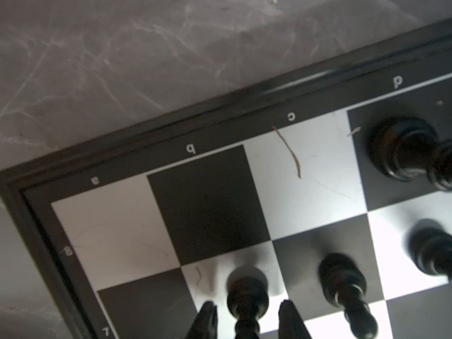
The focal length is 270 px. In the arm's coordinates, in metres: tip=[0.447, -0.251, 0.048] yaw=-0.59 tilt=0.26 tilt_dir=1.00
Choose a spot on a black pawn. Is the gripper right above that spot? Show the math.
Black pawn: at (247, 316)
Where the gripper would land: (246, 318)
Error right in the picture ≈ 0.001 m
Error up in the picture ≈ 0.003 m
Picture right, in the arm's axes = (cos(yaw), sin(yaw)) = (cos(-0.59), sin(-0.59)) = (0.831, -0.556)
Picture up, in the arm's axes = (-sin(yaw), cos(yaw)) = (0.556, 0.831)
Move = error right × picture right + error up × picture up = 0.001 × (0.831, -0.556) + 0.003 × (0.556, 0.831) = (0.002, 0.002) m
Target = tip + move = (0.447, -0.251) + (0.002, 0.002) = (0.449, -0.249) m
Length of the move = √(0.002² + 0.002²) = 0.003 m
Lined up (within 0.02 m)? 0.003 < 0.02, so yes
